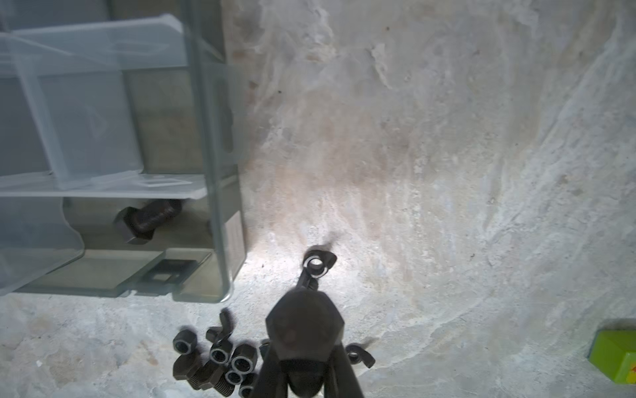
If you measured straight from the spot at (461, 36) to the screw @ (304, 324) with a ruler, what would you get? About 16.6 cm.
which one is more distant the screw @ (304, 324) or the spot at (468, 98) It's the spot at (468, 98).
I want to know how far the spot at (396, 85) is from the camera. The camera is 13.8 cm from the spot at (396, 85).
